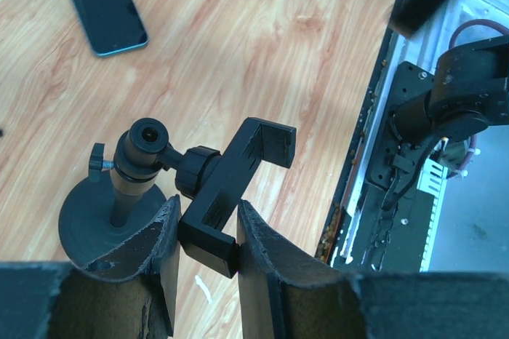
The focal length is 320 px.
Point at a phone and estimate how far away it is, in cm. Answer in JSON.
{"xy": [110, 19], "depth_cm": 38.5}
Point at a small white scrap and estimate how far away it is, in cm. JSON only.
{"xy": [198, 278], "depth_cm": 34.8}
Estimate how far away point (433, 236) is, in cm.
41.4
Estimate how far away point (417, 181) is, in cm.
42.4
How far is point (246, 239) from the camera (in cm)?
9.8
